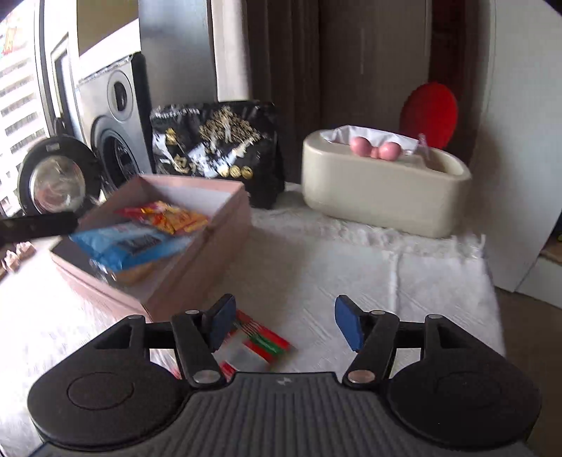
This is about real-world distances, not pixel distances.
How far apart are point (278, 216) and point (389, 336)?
0.311 metres

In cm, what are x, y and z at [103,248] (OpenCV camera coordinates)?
(-18.0, 1.0, 21.6)

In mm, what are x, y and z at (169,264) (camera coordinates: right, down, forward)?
(-143, 32, 301)

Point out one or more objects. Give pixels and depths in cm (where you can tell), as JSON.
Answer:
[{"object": "round mirror", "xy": [56, 179]}, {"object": "pink open box", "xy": [225, 225], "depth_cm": 28.8}, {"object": "cream tub", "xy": [369, 190], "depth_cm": 31.9}, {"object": "blue snack packet", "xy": [134, 246], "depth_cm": 23.4}, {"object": "washing machine", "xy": [116, 116], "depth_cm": 71.2}]

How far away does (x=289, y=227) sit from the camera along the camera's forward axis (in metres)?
0.354

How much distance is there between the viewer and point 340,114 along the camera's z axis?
0.686 m

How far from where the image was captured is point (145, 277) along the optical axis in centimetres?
28.5

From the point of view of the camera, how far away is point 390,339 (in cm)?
7.3

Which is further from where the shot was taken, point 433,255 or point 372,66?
point 372,66

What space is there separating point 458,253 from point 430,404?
329mm

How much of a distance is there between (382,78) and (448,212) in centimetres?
48.3

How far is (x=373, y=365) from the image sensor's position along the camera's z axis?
6.0 cm

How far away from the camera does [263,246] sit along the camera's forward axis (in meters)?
0.328

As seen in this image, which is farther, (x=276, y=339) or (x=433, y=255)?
(x=433, y=255)

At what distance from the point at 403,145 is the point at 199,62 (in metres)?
0.475

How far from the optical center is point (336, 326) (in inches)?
9.31

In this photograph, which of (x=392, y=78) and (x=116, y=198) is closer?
(x=116, y=198)

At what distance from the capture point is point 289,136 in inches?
22.88
